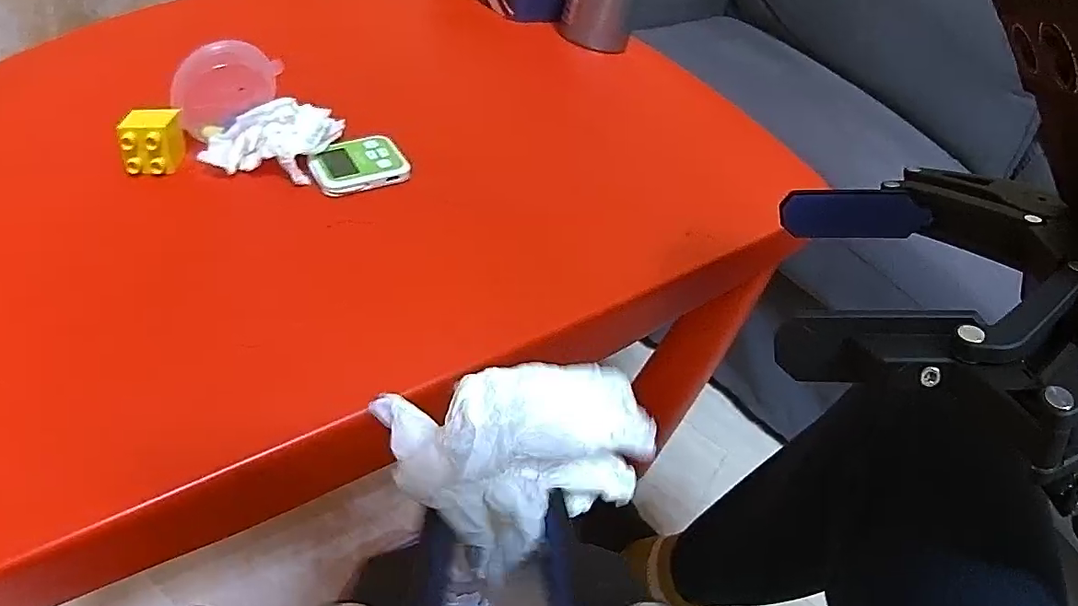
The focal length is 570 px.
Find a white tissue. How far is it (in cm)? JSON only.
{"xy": [529, 430], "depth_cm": 10.6}
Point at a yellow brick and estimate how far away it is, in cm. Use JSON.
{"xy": [150, 139], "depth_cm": 23.6}
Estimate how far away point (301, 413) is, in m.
0.191
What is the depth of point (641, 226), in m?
0.290
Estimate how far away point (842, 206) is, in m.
0.176
